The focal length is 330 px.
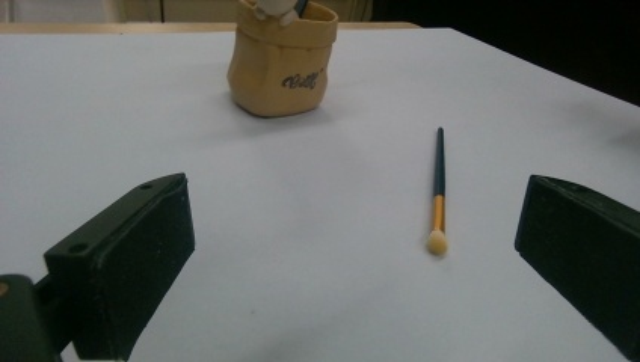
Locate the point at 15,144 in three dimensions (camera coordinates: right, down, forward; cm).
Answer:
(-18.1, -2.2, 19.3)

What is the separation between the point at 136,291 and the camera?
0.219 ft

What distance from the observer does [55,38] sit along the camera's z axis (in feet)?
1.019

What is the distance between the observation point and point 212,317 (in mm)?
138

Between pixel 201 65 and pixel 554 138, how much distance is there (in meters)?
0.373

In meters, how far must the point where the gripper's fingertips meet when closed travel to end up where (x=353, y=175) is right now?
0.120

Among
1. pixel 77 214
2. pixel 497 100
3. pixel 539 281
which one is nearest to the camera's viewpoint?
pixel 77 214

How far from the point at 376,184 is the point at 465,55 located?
0.411 meters

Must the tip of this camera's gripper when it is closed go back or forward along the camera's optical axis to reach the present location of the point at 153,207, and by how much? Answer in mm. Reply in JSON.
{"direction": "back", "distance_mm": 38}

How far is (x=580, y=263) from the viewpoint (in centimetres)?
7.5

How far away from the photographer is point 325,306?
0.151m

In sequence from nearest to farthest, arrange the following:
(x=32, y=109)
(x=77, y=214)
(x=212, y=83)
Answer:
(x=77, y=214)
(x=32, y=109)
(x=212, y=83)

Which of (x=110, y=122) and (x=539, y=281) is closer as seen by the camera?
(x=539, y=281)

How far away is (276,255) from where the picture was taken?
16.8 centimetres

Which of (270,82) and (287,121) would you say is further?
(287,121)

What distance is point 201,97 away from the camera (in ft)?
0.902

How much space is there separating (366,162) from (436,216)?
0.223 ft

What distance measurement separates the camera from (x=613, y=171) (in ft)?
1.022

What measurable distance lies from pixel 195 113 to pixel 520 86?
432 millimetres

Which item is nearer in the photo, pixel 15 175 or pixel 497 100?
pixel 15 175

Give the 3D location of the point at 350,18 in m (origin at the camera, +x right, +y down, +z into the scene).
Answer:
(0.178, -0.923, 1.855)

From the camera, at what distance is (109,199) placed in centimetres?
17.4

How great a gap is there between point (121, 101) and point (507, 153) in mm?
330

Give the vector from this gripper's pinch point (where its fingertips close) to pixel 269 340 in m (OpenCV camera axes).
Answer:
(-0.031, 0.064, 0.023)

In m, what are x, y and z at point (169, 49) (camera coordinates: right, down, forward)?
(-0.155, -0.137, 0.337)

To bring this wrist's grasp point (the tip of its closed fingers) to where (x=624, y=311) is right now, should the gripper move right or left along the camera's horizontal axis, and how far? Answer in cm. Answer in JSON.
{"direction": "right", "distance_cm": 5.2}

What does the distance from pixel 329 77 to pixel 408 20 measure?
4.066ft
